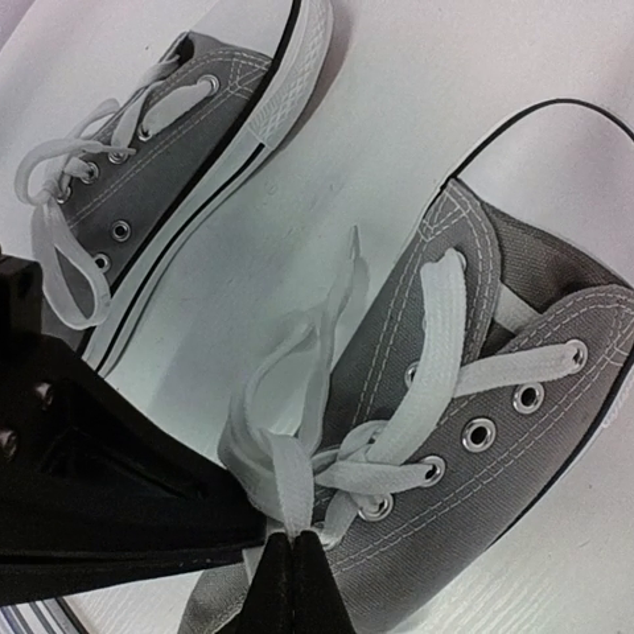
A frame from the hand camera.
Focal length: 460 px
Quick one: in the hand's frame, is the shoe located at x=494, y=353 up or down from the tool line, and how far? up 1.1 inches
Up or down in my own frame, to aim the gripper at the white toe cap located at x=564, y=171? up
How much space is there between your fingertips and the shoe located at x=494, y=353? 2.7 inches
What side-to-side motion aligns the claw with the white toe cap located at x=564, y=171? right 2.9 inches
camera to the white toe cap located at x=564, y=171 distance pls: 4.4 inches
